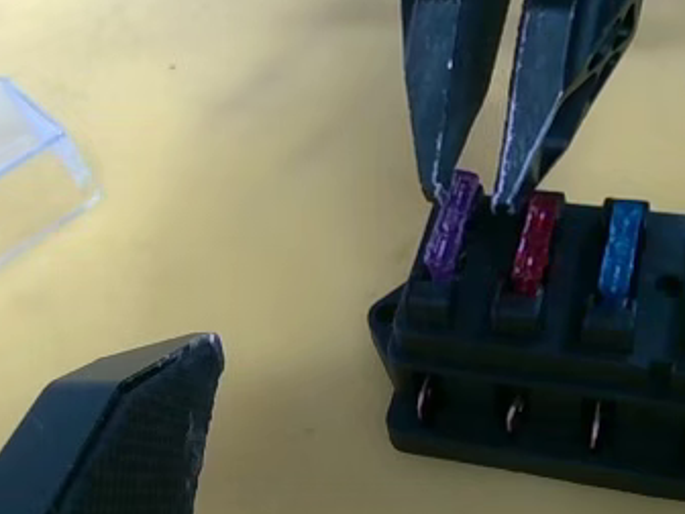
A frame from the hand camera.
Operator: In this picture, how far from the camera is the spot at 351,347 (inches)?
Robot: 6.7 in
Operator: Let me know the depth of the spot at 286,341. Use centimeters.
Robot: 17.2 cm
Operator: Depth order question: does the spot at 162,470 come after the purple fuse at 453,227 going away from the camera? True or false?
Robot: False
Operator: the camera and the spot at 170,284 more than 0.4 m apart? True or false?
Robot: False
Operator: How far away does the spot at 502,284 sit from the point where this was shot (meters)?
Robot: 0.138 m
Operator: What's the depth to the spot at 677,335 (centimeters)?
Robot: 12.9 cm
